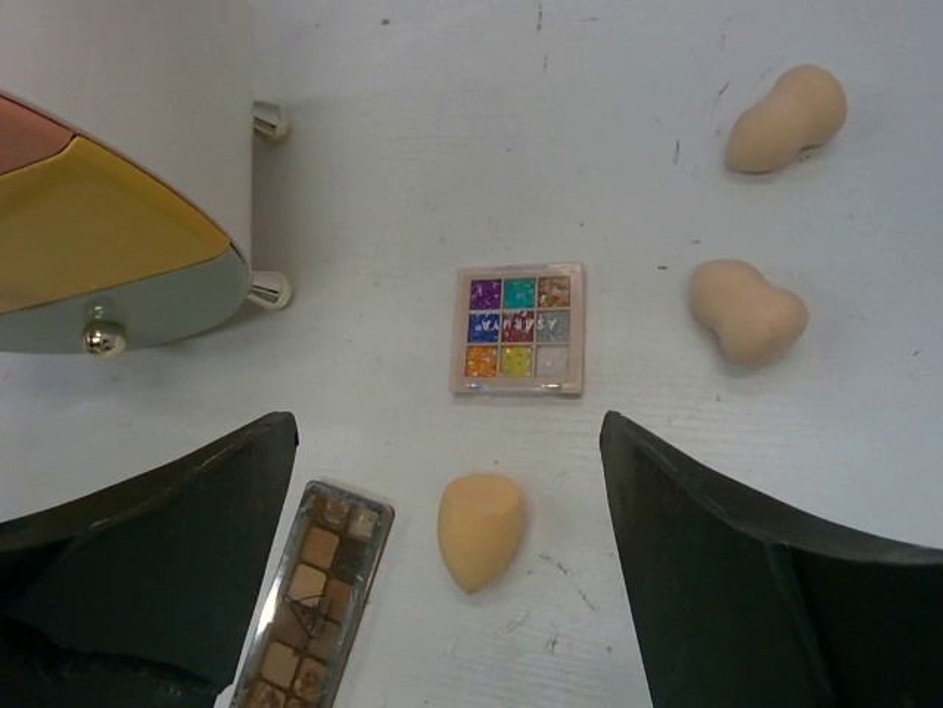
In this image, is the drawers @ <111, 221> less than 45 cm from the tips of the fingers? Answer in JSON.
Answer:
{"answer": true}
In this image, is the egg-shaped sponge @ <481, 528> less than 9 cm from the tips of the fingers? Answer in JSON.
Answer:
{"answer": false}
